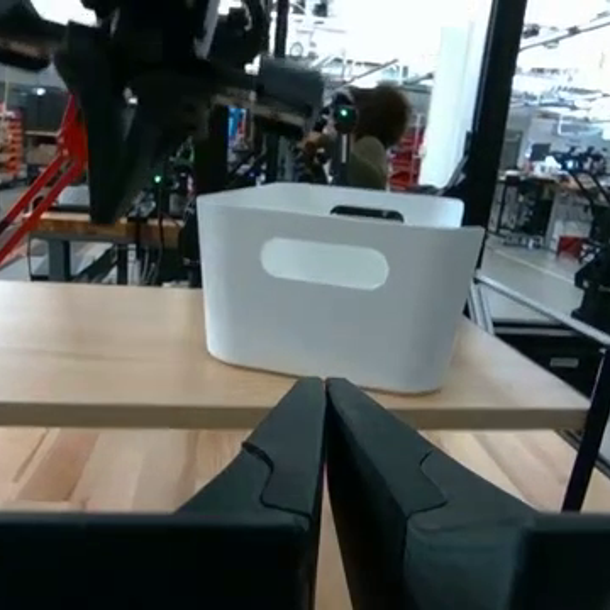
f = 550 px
Query: If the gripper were to line up with the white basket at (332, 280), would it shift left or right? Format: JSON
Result: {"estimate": "right"}
Query: If I'm looking through this camera, how far away is the white basket in millimetres? Format: JSON
Result: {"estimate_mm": 252}
